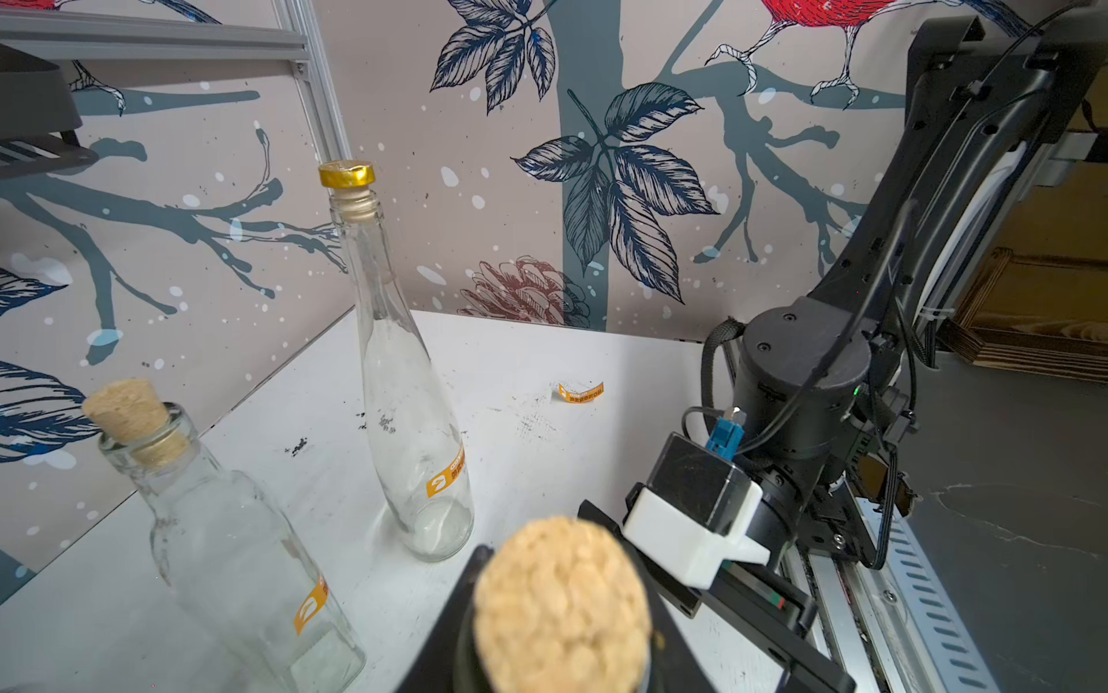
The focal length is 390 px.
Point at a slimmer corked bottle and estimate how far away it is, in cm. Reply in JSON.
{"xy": [417, 449], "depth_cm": 31.0}
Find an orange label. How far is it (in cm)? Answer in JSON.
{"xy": [452, 472], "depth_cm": 33.8}
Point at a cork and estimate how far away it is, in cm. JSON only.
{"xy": [124, 408], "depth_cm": 16.3}
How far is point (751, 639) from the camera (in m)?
0.18
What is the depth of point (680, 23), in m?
0.49
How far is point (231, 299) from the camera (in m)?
0.58
